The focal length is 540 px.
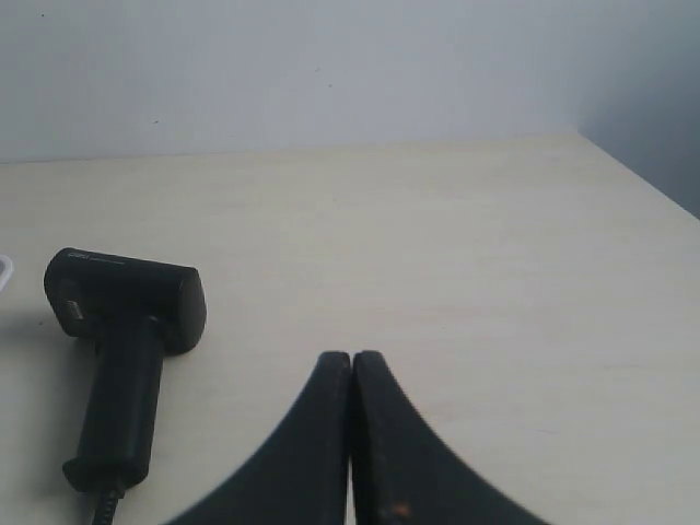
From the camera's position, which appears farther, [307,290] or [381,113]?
[381,113]

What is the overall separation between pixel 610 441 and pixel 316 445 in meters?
0.315

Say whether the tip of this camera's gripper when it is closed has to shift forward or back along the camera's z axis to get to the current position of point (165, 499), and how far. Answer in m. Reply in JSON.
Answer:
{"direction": "forward", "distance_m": 0.178}

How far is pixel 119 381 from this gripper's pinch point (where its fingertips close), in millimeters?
242

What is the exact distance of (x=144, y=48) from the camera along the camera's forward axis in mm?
606

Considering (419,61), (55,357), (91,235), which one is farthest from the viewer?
(419,61)

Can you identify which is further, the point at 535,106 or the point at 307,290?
the point at 535,106

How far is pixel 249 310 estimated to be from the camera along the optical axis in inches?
16.98

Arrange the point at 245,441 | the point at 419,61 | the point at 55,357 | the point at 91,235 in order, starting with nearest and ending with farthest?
the point at 245,441, the point at 55,357, the point at 91,235, the point at 419,61

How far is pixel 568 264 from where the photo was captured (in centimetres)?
49.0

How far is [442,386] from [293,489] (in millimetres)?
314

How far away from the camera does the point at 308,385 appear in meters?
0.099

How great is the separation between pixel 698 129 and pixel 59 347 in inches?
32.90

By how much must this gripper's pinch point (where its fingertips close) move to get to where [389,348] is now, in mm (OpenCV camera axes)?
(29, 44, 276)

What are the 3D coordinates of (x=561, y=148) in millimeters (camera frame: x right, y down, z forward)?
(281, -124, 715)

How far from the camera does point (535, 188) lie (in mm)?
614

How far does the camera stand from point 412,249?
19.91 inches

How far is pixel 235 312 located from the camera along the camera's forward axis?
0.429m

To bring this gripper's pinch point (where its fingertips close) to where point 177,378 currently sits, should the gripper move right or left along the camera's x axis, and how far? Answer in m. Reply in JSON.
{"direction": "left", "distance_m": 0.118}

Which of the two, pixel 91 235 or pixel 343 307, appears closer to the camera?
pixel 343 307

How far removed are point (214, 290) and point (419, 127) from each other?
377 mm

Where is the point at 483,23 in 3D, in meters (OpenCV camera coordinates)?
(0.159, -0.257, 0.639)

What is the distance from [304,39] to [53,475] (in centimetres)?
49.5

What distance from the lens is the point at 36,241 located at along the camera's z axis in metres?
0.512

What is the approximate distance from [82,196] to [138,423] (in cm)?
36.4

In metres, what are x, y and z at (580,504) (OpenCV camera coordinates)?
(0.127, 0.144, 0.298)

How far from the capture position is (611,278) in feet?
1.547
